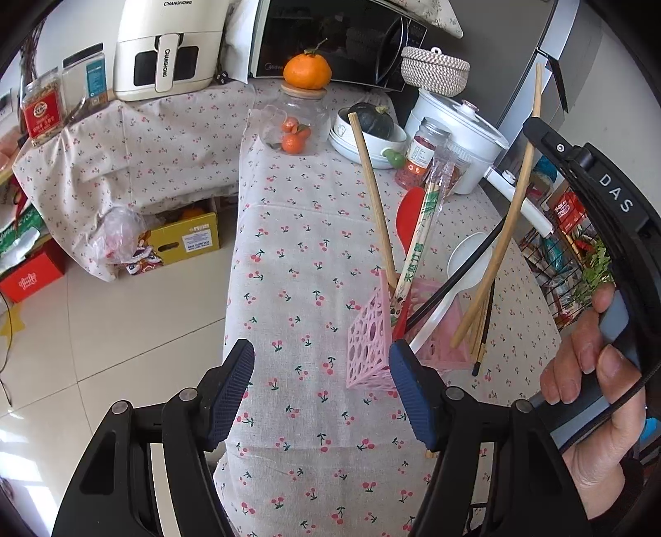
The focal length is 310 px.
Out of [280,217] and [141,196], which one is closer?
[280,217]

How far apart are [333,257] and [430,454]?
10.51 inches

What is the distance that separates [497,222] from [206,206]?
2.462 ft

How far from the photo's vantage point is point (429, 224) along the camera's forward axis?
0.549 feet

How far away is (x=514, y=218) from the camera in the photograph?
13.4 centimetres

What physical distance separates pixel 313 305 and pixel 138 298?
0.526m

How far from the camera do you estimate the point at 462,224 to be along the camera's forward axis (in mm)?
458

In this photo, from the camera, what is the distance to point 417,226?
0.171m

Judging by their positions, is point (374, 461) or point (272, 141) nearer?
point (374, 461)

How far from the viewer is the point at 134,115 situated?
1.021ft

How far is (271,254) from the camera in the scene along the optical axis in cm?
30.6

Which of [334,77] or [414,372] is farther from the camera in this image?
[334,77]

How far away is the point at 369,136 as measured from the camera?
0.407 metres

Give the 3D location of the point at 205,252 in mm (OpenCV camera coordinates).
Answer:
(-318, -72, 640)

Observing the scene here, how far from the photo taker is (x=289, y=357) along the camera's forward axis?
0.243 meters

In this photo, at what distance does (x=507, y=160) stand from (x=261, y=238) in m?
0.827

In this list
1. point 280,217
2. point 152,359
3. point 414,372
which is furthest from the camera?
point 152,359

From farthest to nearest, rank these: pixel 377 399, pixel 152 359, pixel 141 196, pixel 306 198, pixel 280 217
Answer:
pixel 152 359 > pixel 141 196 > pixel 306 198 > pixel 280 217 > pixel 377 399

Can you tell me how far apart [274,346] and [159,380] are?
1.339ft

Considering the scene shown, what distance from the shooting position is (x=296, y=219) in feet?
1.137

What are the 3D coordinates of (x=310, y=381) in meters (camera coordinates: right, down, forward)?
(-0.012, 0.100, 0.234)

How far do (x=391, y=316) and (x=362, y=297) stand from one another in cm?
10.6

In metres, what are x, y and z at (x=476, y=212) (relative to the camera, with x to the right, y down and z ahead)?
(0.362, -0.156, 0.506)
